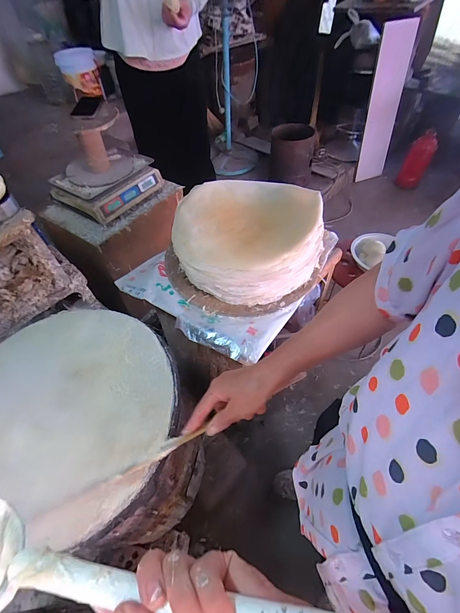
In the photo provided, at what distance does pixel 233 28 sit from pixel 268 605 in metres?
2.691

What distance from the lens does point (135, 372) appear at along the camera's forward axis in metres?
0.513

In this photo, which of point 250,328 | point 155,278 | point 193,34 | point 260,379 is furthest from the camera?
point 193,34

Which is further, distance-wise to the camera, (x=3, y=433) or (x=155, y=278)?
(x=155, y=278)

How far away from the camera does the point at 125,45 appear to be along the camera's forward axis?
1046 mm

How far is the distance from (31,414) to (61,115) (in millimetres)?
912

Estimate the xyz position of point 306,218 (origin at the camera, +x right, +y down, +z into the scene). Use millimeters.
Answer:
(192, -220, 758)

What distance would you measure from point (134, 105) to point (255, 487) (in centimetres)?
168.6

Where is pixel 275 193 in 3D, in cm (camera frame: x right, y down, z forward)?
(12.5, -30.9, 82.9)

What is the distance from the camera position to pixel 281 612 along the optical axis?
178 millimetres

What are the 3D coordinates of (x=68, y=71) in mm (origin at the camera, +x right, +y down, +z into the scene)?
(-1149, -1673, 2154)

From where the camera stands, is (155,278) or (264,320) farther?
(155,278)

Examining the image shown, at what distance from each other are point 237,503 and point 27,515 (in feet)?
2.569

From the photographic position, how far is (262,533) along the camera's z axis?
94.0 centimetres

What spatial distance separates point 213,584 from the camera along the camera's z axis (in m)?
0.190

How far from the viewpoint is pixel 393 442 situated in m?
0.238

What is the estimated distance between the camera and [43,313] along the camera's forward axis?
2.362 feet

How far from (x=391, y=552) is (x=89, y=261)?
1169 mm

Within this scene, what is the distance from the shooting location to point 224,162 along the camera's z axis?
229.1cm

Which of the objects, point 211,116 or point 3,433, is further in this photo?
point 211,116

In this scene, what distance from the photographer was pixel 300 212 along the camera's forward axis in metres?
0.775

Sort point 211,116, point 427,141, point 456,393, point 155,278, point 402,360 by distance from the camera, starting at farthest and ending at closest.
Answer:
point 211,116, point 427,141, point 155,278, point 402,360, point 456,393

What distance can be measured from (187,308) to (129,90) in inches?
43.02
